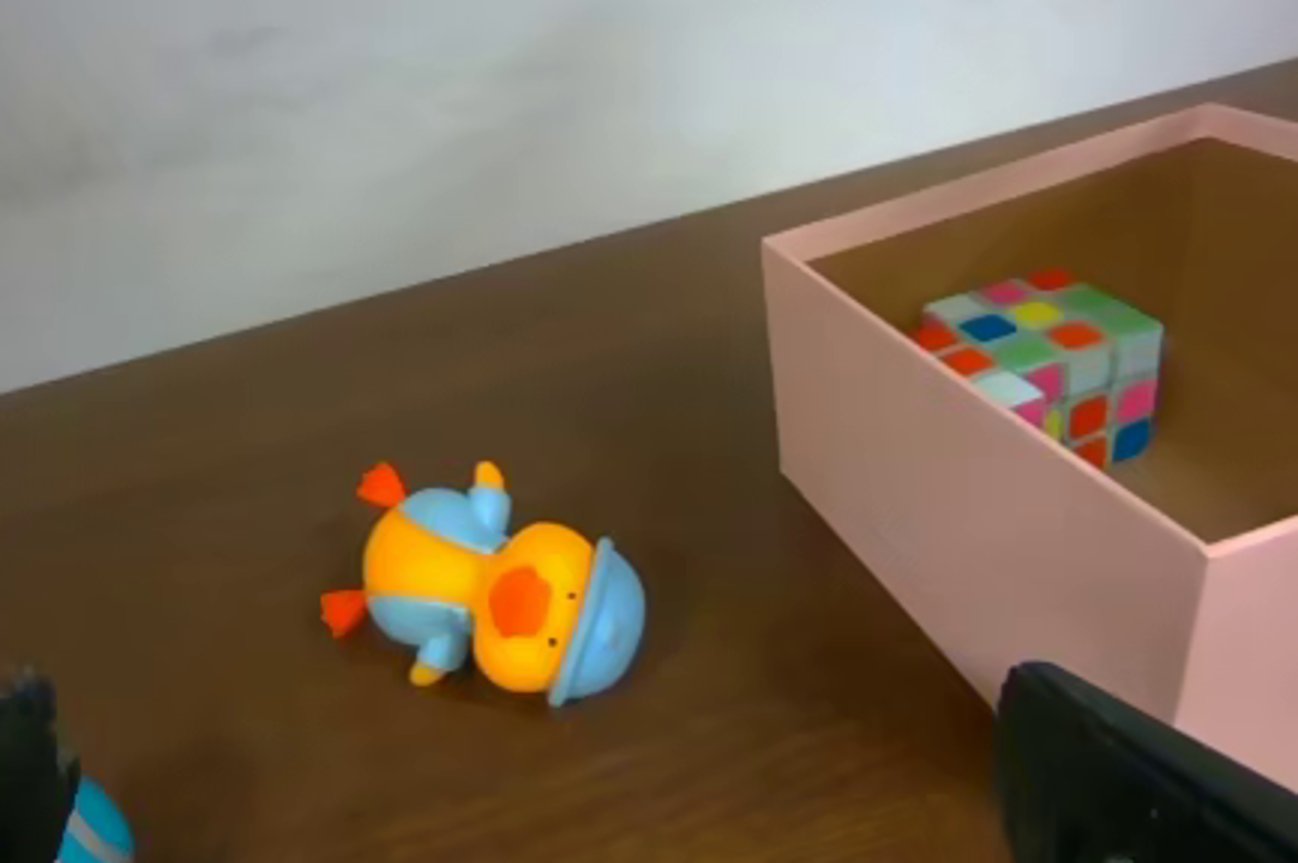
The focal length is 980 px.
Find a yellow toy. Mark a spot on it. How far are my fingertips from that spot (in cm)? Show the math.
Where the fingertips would meet: at (530, 722), depth ≈ 9.5 cm
Yellow toy: at (526, 597), depth ≈ 29.2 cm
Forward = object depth − fingertip depth = 29.2 − 9.5 = 19.7 cm
Right of the fingertips ≈ -0.3 cm
Down from the fingertips ≈ 3.2 cm
Total distance = √(forward² + right² + down²) = √(19.7² + (-0.3)² + 3.2²) = 20.0 cm
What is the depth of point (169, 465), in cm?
49.0
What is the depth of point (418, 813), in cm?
28.8
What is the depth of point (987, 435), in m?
0.243
